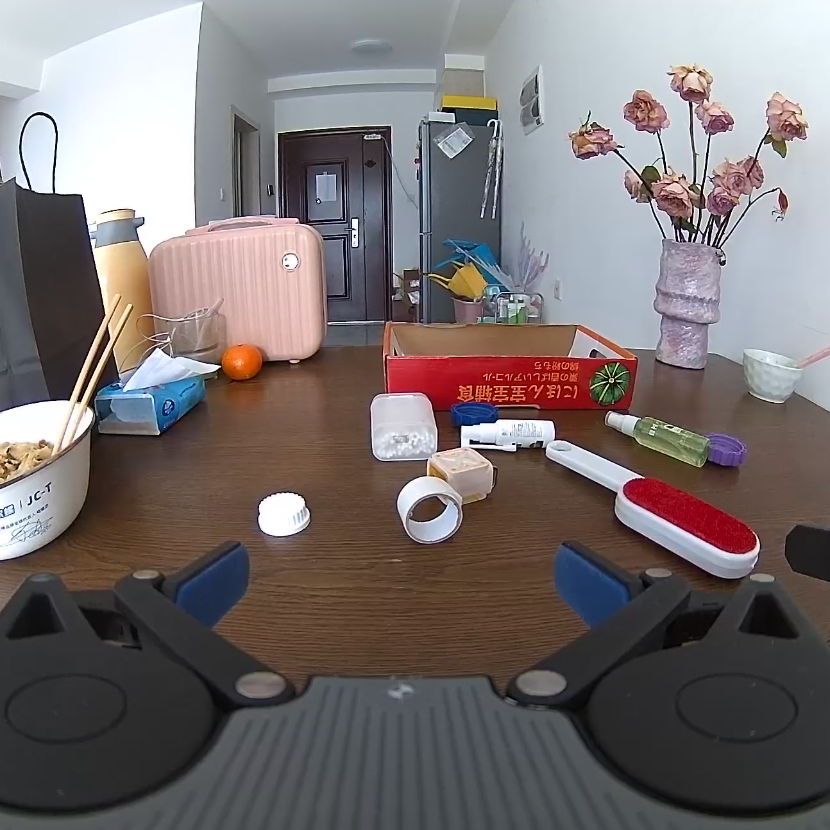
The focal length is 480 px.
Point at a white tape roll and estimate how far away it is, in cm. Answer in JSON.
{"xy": [431, 531], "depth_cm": 35.1}
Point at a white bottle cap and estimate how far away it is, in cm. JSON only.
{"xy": [621, 421], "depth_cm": 51.2}
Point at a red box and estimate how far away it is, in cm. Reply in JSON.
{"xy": [546, 366], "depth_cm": 57.3}
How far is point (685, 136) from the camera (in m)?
0.968
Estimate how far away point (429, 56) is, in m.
3.414
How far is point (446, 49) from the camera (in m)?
3.026
